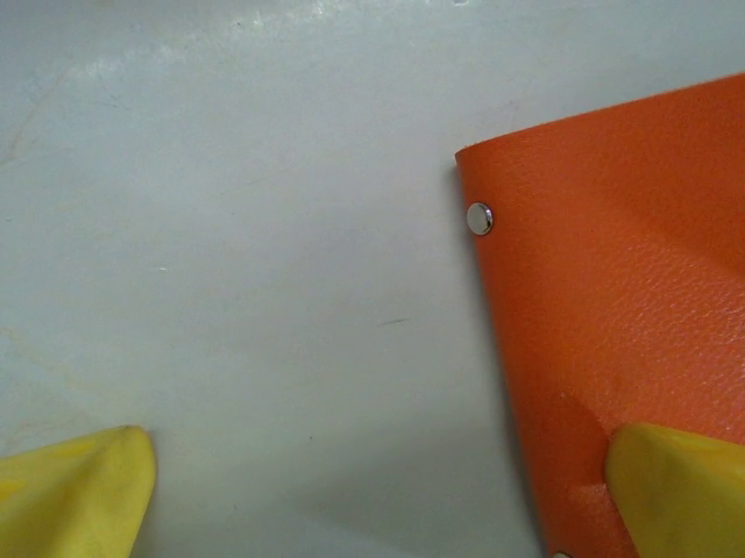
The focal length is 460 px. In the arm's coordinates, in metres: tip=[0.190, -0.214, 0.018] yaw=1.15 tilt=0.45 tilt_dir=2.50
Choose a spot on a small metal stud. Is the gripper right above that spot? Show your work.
Small metal stud: pixel (480, 217)
Where the gripper would land: (378, 440)
Error right in the picture: about 0.019 m
Error up in the picture: about 0.046 m
Picture right, in the arm's axes = (cos(yaw), sin(yaw)) = (cos(1.15), sin(1.15)) = (0.408, 0.913)
Picture up, in the arm's axes = (-sin(yaw), cos(yaw)) = (-0.913, 0.408)
Move = error right * picture right + error up * picture up = 0.019 * (0.408, 0.913) + 0.046 * (-0.913, 0.408) = (-0.034, 0.036) m
New position = tip + move = (0.190, -0.214) + (-0.034, 0.036) = (0.156, -0.178) m
Length of the move = sqrt((-0.034)^2 + 0.036^2) = 0.050 m
Lined up (within 0.02 m)? 0.050 >= 0.02, so no
